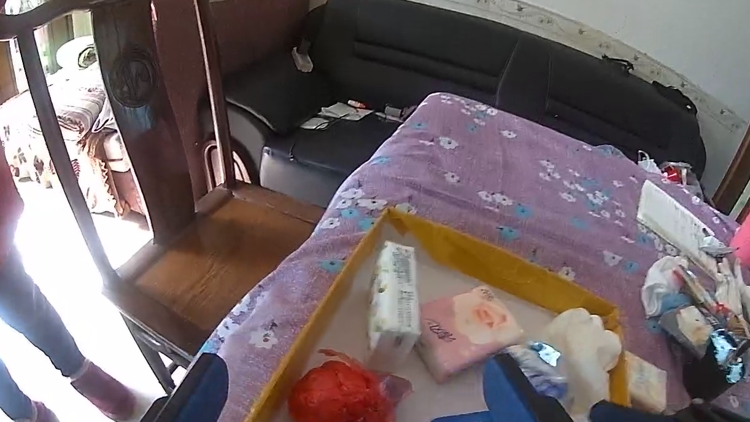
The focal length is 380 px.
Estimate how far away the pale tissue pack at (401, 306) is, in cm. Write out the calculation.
Physical size ≈ 3.0 cm
Edges: (370, 305), (419, 308)
Size in the image = sqrt((419 - 370)^2 + (308 - 305)^2) = 49 px
Distance = focal length * physical size / size in the image = 380 * 3.0 / 49 = 23.3 cm
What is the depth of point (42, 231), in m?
1.290
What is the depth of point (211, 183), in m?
1.359
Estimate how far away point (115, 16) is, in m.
0.422
